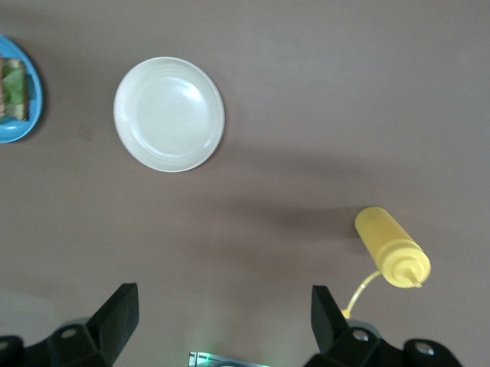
Jaw opening for the bottle? Answer in a sentence.
Answer:
The physical width of the bottle comes out to 6.4 cm.
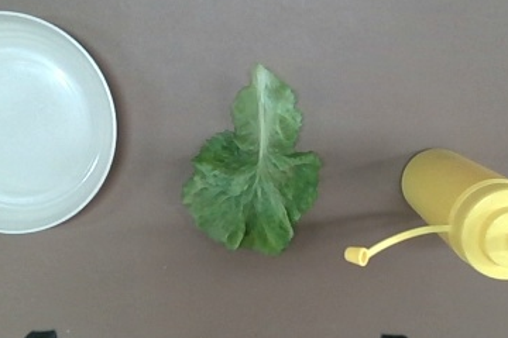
Jaw opening for the green lettuce leaf? Answer in a sentence.
Answer:
The physical width of the green lettuce leaf comes out to 11.0 cm.
